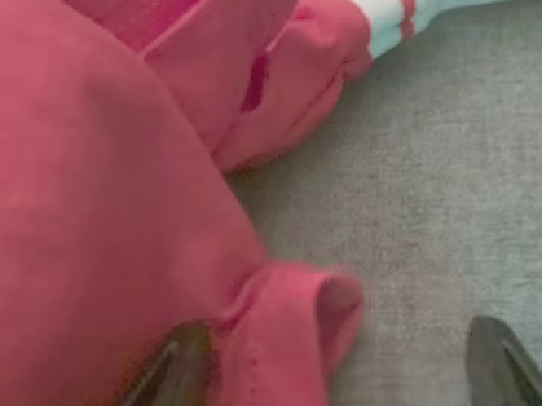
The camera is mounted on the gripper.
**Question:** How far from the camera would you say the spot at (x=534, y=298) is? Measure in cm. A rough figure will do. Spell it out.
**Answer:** ten centimetres

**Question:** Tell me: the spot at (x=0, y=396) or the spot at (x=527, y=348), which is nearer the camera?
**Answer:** the spot at (x=0, y=396)

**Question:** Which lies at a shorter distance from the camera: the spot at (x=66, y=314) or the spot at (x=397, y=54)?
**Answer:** the spot at (x=66, y=314)

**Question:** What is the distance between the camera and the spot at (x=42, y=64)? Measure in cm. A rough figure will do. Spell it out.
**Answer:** nine centimetres

